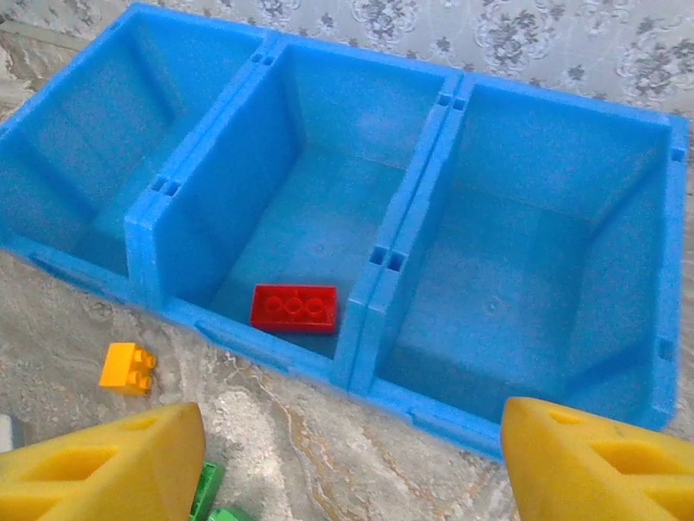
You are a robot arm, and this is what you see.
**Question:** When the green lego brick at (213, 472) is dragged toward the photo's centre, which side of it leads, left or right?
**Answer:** right

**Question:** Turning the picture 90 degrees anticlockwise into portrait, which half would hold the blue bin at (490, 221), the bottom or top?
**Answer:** top

